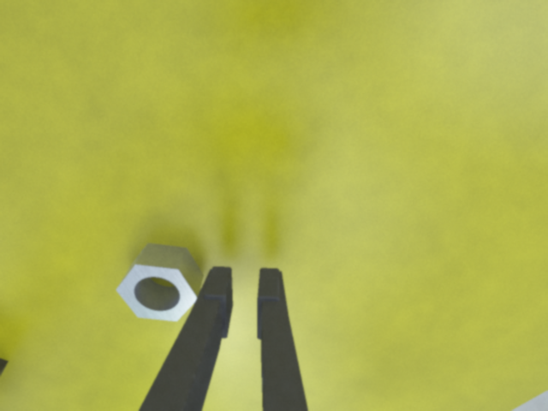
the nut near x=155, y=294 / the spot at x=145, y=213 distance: 3.4cm.
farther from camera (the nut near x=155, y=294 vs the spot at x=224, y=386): The spot at x=224, y=386.
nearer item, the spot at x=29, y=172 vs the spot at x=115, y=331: The spot at x=29, y=172.
